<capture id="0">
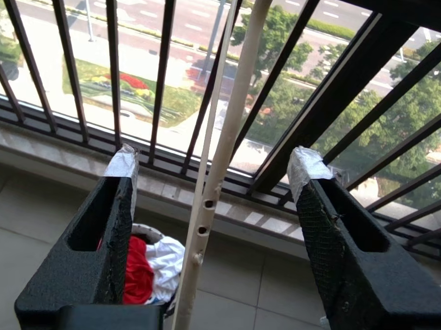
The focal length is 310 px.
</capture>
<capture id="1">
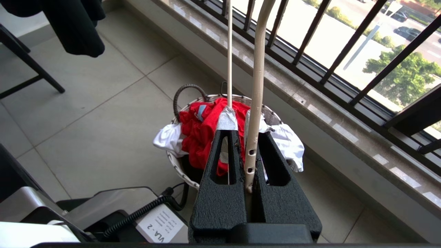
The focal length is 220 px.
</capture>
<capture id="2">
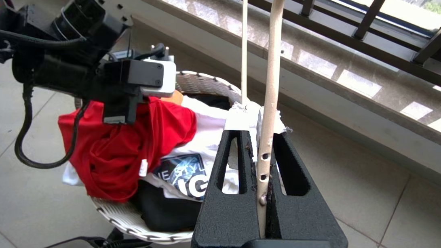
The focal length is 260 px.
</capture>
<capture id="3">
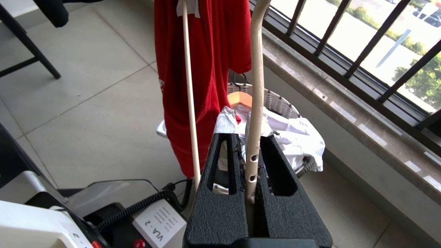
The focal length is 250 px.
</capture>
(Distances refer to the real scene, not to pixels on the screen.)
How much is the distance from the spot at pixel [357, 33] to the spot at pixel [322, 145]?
The estimated distance from the spot at pixel [322, 145] to the spot at pixel [357, 33] is 14.8 inches.
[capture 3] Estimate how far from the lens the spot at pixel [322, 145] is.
The camera is separated from the spot at pixel [322, 145] by 25.6 inches.
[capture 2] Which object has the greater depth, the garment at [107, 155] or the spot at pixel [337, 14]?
Of the garment at [107, 155] and the spot at pixel [337, 14], the camera is farther from the spot at pixel [337, 14].
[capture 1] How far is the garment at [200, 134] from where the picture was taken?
From where the picture was taken, the garment at [200, 134] is about 23.7 inches away.
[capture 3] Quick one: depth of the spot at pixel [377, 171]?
The photo places the spot at pixel [377, 171] at a depth of 32.6 inches.
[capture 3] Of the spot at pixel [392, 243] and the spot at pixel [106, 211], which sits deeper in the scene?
Between the spot at pixel [392, 243] and the spot at pixel [106, 211], the one lying at greater depth is the spot at pixel [392, 243].
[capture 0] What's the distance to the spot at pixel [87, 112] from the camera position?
The range from the camera to the spot at pixel [87, 112] is 39.9 inches.
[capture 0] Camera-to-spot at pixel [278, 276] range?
From the look of it, the spot at pixel [278, 276] is 53.1 inches from the camera.
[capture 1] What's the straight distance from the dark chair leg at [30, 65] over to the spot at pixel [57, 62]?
The actual distance between the dark chair leg at [30, 65] and the spot at pixel [57, 62] is close to 11.1 inches.
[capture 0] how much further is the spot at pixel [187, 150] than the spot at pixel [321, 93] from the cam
The front-to-back separation from the spot at pixel [321, 93] back to the spot at pixel [187, 150] is 14.0 inches.
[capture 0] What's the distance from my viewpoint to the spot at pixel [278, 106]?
The spot at pixel [278, 106] appears at a camera distance of 32.7 inches.
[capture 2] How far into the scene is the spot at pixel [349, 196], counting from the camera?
Looking through the camera, the spot at pixel [349, 196] is about 29.4 inches away.
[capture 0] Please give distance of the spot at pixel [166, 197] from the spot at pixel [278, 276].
The segment joining the spot at pixel [166, 197] and the spot at pixel [278, 276] has a length of 24.0 inches.
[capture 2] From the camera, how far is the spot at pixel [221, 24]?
The distance from the camera to the spot at pixel [221, 24] is 26.3 inches.
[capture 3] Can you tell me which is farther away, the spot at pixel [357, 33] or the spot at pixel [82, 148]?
Between the spot at pixel [357, 33] and the spot at pixel [82, 148], the greater distance from the camera belongs to the spot at pixel [82, 148].
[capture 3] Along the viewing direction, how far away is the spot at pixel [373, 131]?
Measured from the camera, the spot at pixel [373, 131] is 30.6 inches away.
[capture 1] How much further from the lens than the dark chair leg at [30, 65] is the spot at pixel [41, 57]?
Seen from the camera, the spot at pixel [41, 57] lies further off than the dark chair leg at [30, 65] by about 10.6 inches.
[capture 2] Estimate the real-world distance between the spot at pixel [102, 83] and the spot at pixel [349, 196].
The distance separating the spot at pixel [102, 83] and the spot at pixel [349, 196] is roughly 28.3 inches.
